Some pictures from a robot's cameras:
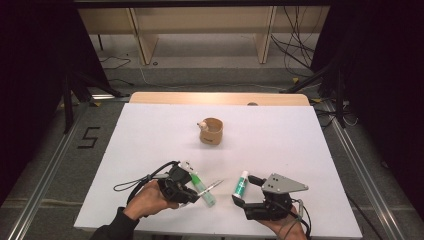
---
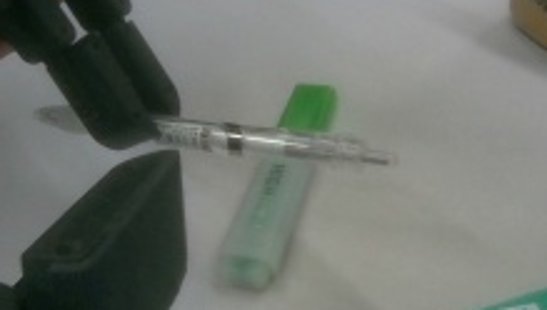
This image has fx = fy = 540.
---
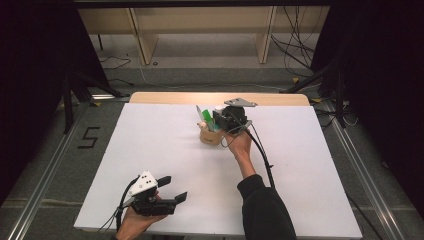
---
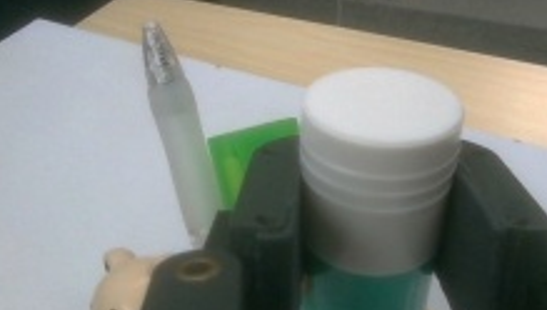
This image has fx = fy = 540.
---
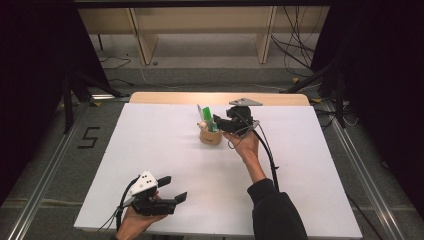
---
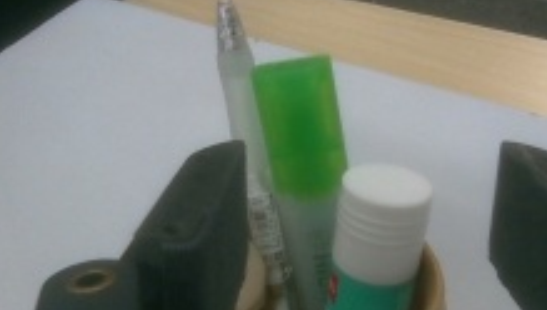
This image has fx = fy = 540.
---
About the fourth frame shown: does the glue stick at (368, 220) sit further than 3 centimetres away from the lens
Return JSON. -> {"estimate": true}
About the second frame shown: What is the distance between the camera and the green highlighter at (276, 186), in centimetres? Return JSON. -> {"estimate_cm": 24.2}
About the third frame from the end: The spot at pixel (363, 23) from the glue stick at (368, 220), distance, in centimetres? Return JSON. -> {"estimate_cm": 163.7}
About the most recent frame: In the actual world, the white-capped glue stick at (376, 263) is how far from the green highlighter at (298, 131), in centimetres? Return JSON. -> {"estimate_cm": 4.4}
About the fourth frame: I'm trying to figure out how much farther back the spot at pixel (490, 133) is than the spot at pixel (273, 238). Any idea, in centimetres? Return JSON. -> {"estimate_cm": 20.6}
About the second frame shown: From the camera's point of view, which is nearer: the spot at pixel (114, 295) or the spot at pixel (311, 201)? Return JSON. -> {"estimate": "spot at pixel (114, 295)"}
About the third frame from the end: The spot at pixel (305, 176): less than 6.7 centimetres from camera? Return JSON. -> {"estimate": false}
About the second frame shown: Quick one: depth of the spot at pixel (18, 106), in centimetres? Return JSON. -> {"estimate_cm": 33.8}
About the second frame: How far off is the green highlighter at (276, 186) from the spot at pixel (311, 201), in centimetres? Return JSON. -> {"estimate_cm": 2.0}
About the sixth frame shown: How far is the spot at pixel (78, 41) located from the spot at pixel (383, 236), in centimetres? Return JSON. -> {"estimate_cm": 36.8}
